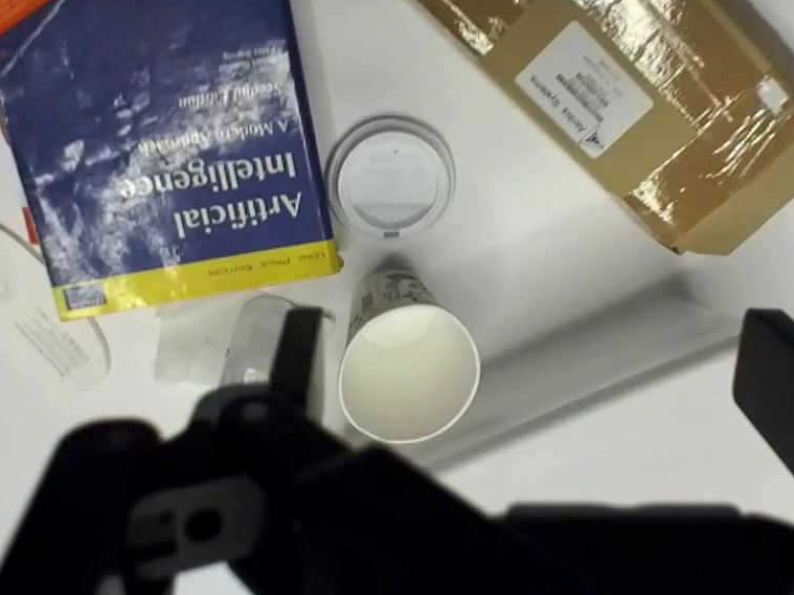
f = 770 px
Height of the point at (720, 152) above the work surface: 5cm
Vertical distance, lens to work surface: 53cm
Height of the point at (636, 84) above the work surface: 5cm
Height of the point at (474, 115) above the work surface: 0cm
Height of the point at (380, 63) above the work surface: 0cm
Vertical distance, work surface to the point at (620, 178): 5cm
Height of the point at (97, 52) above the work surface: 4cm
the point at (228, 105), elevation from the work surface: 4cm
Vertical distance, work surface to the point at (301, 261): 5cm
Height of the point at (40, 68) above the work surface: 5cm
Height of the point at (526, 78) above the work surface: 5cm
